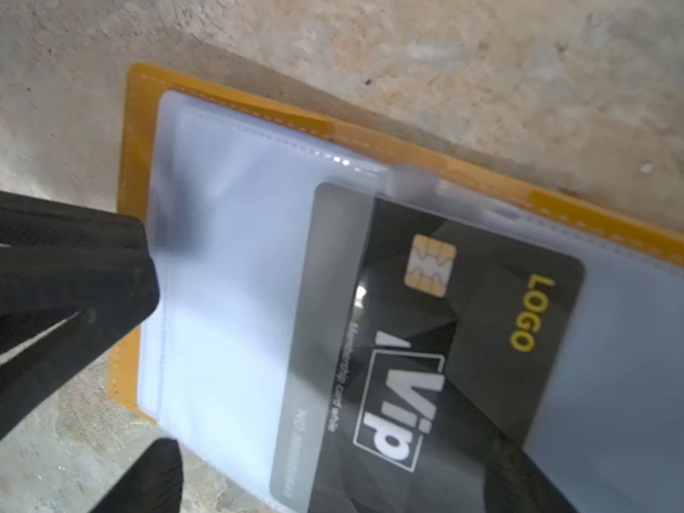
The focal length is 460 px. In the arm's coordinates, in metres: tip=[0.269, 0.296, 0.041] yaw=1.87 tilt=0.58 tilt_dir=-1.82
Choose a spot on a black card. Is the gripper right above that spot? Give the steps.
Black card: at (437, 304)
Where the gripper would land: (370, 403)
Offset right in the image: about 0.016 m
Offset up in the image: about 0.027 m
Image right, in the arm's axes = (cos(yaw), sin(yaw)) = (cos(1.87), sin(1.87)) = (-0.295, 0.956)
Image up, in the arm's axes = (-sin(yaw), cos(yaw)) = (-0.956, -0.295)
Move = offset right * image right + offset up * image up = 0.016 * (-0.295, 0.956) + 0.027 * (-0.956, -0.295) = (-0.031, 0.007) m
Goal = tip + move = (0.269, 0.296) + (-0.031, 0.007) = (0.238, 0.303) m
Distance to move = sqrt((-0.031)^2 + 0.007^2) = 0.032 m
Lined up (within 0.02 m)? 0.032 >= 0.02, so no
